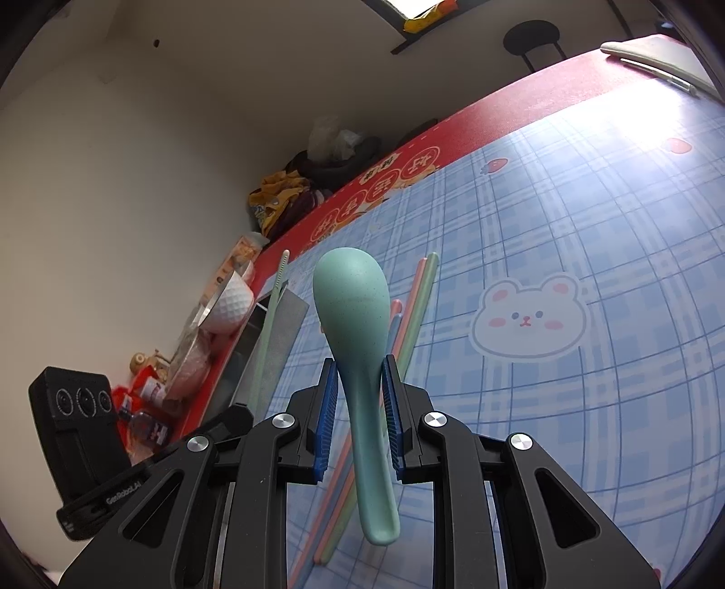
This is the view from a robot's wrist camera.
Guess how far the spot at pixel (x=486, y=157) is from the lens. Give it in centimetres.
23.7 centimetres.

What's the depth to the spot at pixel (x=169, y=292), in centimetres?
Roughly 77.9 centimetres from the viewpoint.

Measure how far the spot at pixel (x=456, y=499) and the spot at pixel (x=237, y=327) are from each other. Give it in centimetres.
Approximately 55.6 centimetres.

